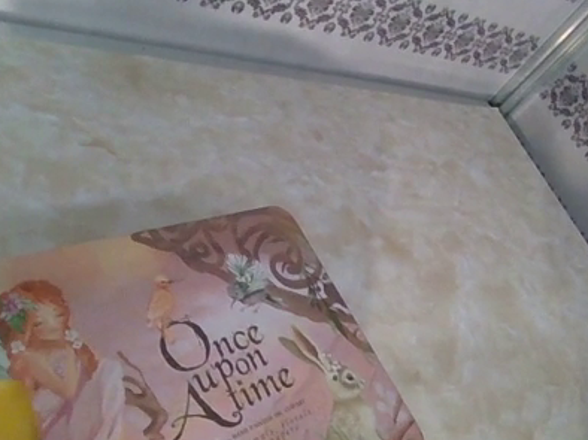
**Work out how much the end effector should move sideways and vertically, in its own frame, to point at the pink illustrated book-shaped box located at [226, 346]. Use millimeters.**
left 51 millimeters, down 131 millimeters

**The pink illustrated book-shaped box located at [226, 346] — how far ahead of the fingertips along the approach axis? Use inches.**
approximately 6.8 inches

